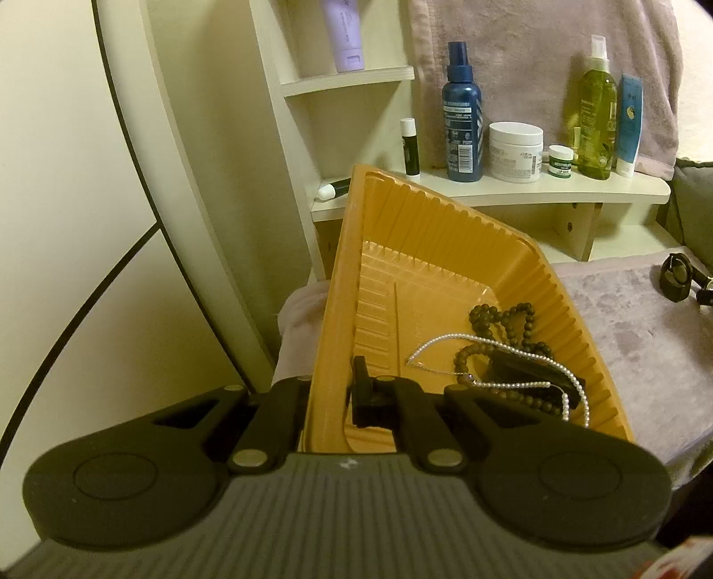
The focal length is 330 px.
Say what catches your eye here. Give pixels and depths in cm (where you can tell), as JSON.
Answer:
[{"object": "blue spray bottle", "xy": [464, 116], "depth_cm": 28.7}, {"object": "green olive-oil bottle", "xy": [595, 112], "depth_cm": 26.6}, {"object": "ribbed orange plastic tray", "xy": [446, 232], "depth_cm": 30.4}, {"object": "white cream jar", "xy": [516, 152], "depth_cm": 29.6}, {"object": "cream wooden shelf", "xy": [557, 192], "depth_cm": 29.6}, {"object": "blue-and-white tube", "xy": [629, 125]}]

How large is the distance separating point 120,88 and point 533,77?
0.49 metres

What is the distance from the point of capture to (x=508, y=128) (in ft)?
0.99

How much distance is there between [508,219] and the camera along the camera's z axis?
412 millimetres

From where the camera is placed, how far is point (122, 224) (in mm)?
320

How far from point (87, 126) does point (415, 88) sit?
0.37 m

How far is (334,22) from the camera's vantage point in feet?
0.77

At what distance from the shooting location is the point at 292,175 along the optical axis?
1.002ft

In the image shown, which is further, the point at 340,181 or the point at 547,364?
the point at 340,181

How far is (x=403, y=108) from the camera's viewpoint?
1.120ft

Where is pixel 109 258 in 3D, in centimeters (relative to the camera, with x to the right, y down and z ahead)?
(-26.9, -2.7, 30.0)

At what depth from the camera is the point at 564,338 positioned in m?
0.22

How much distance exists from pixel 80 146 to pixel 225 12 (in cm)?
22.2

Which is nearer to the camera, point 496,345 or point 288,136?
point 496,345

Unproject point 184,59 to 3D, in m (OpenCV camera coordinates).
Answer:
(-0.201, -0.272, 0.300)

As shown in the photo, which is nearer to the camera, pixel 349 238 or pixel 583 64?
pixel 349 238

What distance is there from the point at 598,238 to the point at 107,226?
63.7cm

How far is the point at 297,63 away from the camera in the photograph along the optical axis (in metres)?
0.30
